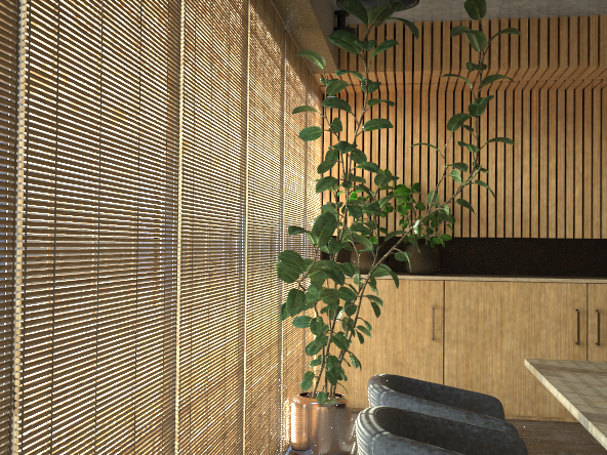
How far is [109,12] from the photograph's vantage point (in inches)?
103

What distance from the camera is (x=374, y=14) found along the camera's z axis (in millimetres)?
5711

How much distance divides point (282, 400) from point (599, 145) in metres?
4.35

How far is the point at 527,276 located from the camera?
892cm

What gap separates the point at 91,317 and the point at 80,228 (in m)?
0.26

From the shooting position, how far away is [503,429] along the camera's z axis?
12.5ft

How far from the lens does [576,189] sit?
29.2ft

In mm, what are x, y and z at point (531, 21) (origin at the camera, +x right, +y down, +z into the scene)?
(1921, -1750, 7871)

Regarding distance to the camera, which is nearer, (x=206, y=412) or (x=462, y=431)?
(x=462, y=431)

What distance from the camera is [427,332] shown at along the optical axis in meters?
8.44

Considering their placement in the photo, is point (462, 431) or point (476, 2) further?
point (476, 2)

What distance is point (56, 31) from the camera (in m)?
2.23

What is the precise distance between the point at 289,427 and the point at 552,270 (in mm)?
3590

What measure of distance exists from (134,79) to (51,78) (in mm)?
693

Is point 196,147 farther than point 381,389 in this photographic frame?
No

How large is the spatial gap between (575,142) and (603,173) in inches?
15.2

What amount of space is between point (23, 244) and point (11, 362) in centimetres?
27

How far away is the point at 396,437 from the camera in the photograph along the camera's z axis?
3.04m

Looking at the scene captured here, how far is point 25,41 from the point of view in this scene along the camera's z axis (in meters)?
2.03

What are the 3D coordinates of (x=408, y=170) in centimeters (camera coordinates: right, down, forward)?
(103, -56, 910)

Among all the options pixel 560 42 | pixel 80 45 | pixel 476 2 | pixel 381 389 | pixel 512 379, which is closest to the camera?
pixel 80 45

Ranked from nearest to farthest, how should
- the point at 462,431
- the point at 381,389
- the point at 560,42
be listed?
the point at 462,431
the point at 381,389
the point at 560,42

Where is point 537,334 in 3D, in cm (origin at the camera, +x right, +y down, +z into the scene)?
(208, 96, 834)
